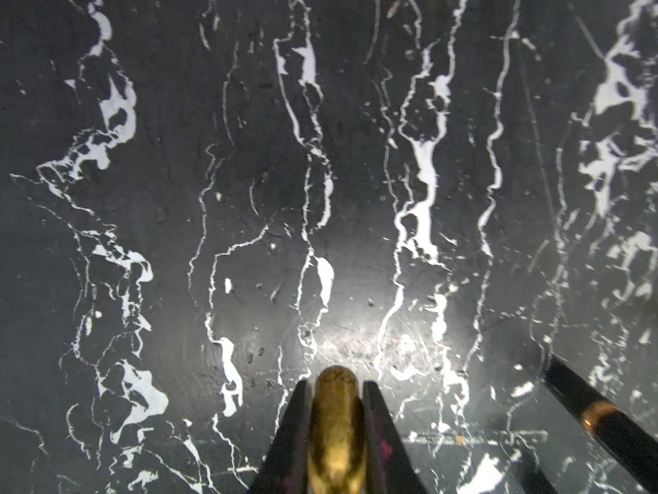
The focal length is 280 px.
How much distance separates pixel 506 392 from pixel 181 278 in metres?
0.211

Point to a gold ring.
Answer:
[594, 414]

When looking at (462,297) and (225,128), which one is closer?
(225,128)

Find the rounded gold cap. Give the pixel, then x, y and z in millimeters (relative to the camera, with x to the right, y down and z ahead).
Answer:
[337, 419], at (2, 46, 80)

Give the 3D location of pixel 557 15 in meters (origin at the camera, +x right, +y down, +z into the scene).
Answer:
(0.107, -0.101, 0.121)

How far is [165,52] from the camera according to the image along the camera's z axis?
0.413 feet

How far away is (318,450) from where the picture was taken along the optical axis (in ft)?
0.230

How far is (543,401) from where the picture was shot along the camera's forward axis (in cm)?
17.9

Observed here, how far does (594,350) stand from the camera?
0.169 meters

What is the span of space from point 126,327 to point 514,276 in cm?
22.3

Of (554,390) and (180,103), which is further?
(554,390)

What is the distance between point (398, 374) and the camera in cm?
17.2

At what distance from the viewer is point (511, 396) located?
0.583ft

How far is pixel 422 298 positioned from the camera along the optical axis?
0.159 meters

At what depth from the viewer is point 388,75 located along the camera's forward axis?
12.8 centimetres

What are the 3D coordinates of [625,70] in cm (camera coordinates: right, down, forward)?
(14.7, -8.2, 12.7)

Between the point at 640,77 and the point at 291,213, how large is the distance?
18.6 centimetres

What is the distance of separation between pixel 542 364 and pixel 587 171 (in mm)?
113

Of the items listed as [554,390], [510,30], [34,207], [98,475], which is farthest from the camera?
[98,475]
